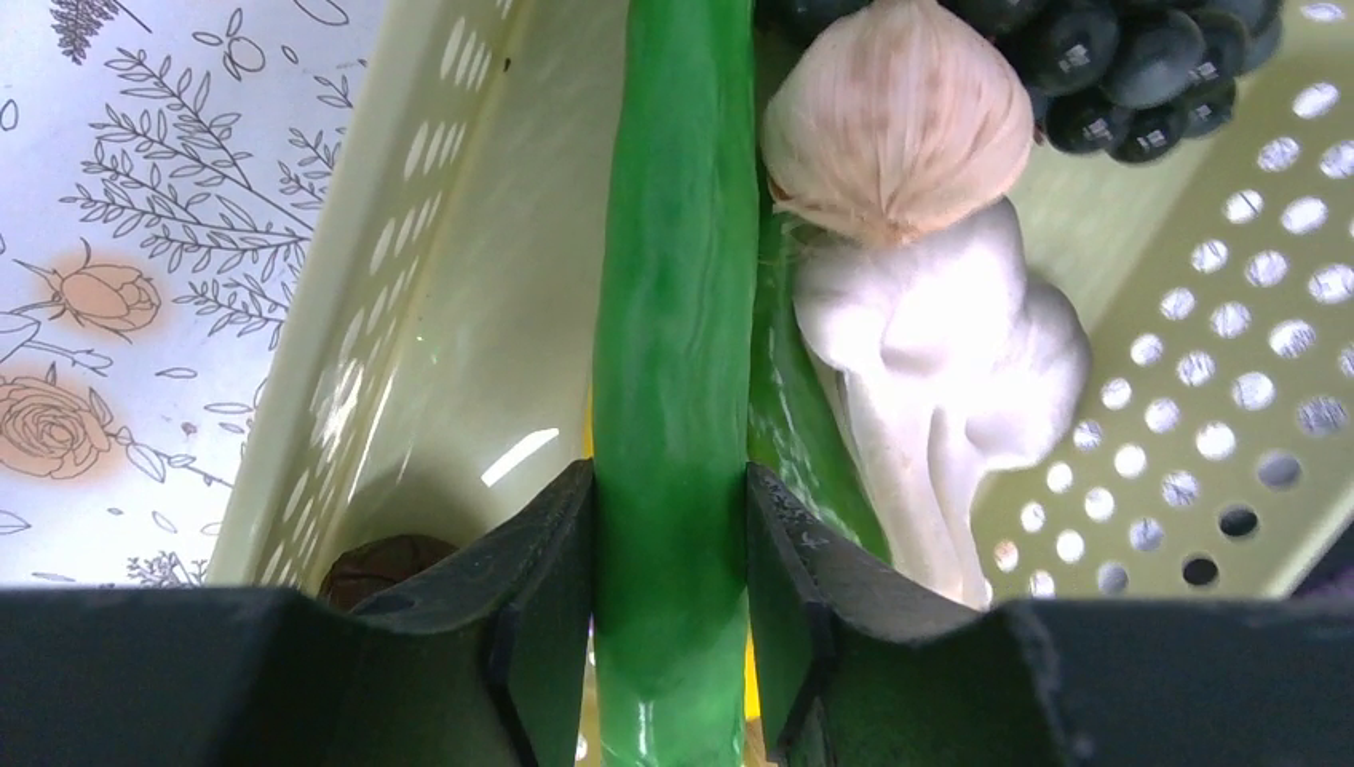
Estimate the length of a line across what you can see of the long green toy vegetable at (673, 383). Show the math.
Physical size ≈ 2.9 cm
Opposite edges: (592, 381), (747, 385)
Size in the image = √((747 - 592)² + (385 - 381)²) = 155 px
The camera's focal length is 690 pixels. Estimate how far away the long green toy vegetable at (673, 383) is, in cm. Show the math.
Distance = focal length × physical size / size in the image = 690 × 2.9 / 155 = 12.9 cm
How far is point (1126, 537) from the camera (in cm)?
18.6
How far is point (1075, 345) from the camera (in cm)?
19.5
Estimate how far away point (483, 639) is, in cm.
6.0
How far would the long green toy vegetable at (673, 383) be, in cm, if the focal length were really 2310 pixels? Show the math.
Distance = focal length × physical size / size in the image = 2310 × 2.9 / 155 = 43.2 cm
